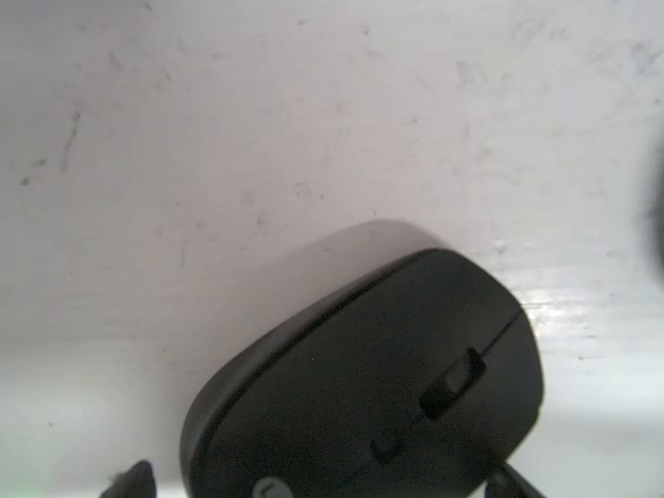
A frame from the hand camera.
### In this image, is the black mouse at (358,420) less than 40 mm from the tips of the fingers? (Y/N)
Y

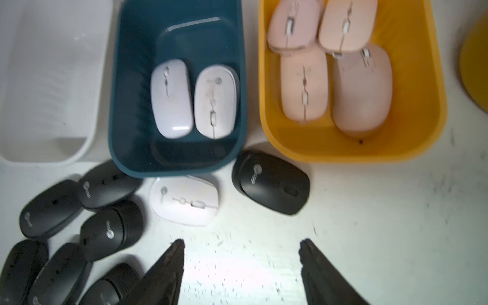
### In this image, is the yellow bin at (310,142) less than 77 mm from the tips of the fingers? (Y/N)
N

